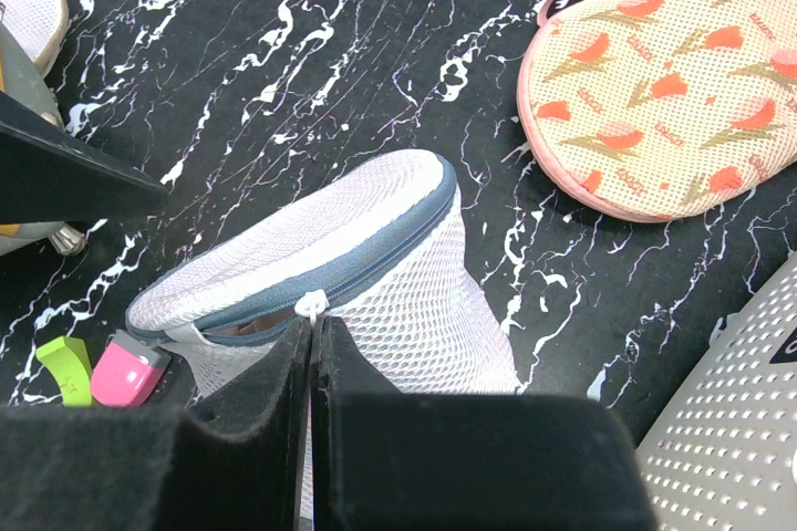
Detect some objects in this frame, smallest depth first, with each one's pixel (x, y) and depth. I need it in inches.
pink plastic block: [127, 372]; 13.9 in
green block: [66, 360]; 14.5 in

